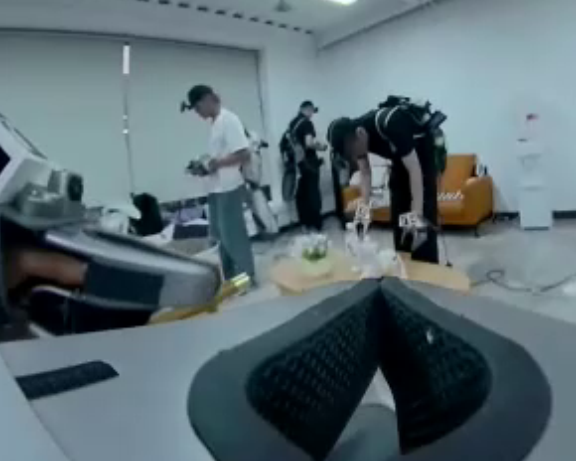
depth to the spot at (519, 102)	2.14 m
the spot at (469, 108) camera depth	2.57 m
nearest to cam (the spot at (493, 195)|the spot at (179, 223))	The spot at (493, 195)
